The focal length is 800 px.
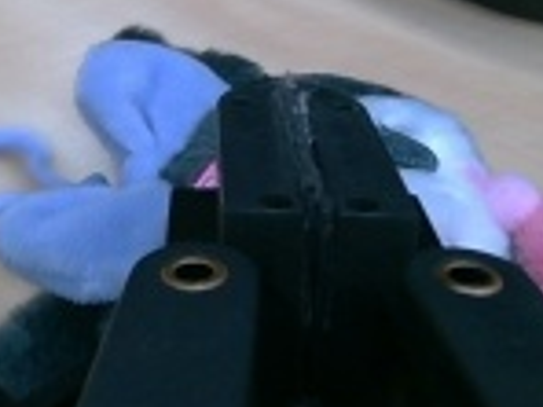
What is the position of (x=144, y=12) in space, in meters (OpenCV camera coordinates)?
(-0.031, -0.046, 0.188)

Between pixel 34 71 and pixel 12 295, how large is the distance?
0.178 ft

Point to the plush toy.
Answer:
(111, 214)

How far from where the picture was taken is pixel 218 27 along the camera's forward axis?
188 mm

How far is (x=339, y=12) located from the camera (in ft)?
0.639

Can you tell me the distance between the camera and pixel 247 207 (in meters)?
0.079

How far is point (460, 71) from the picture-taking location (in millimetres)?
190

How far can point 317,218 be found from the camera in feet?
0.268

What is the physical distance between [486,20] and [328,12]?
0.040 meters

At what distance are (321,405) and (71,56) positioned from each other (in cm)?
12.2

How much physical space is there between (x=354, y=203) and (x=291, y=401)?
0.068 ft

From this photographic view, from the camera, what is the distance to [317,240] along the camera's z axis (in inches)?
3.19

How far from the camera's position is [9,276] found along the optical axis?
15.1 centimetres

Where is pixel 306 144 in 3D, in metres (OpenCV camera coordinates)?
(0.004, -0.007, 0.094)

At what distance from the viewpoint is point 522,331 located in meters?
0.068
